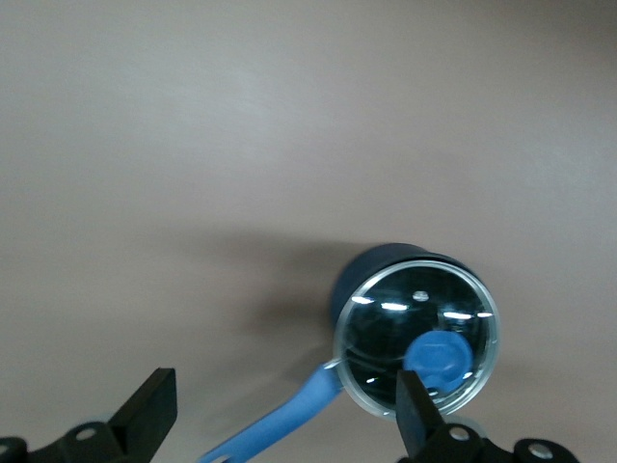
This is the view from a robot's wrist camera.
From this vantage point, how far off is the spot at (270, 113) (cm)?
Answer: 40.3
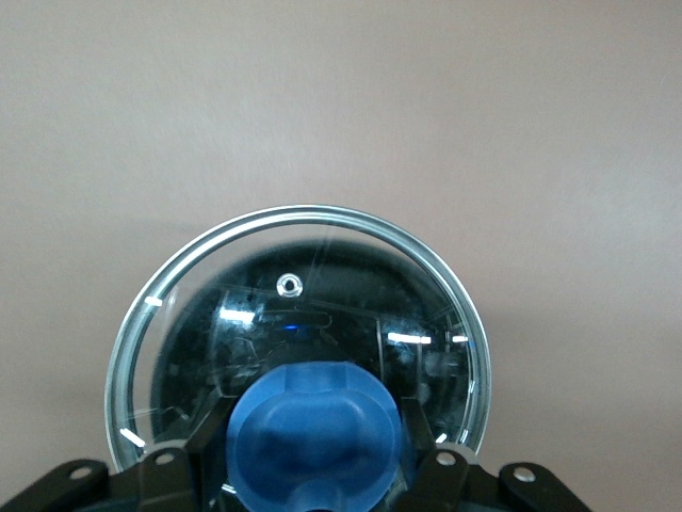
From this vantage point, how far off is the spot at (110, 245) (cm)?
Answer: 27.0
